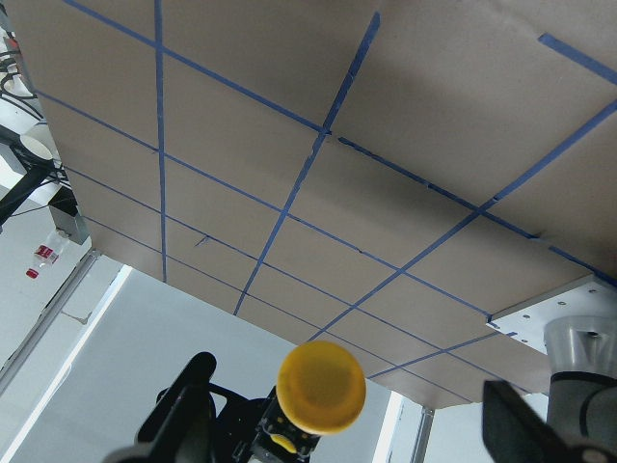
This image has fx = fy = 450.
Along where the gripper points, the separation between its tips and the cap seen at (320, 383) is 39 mm.
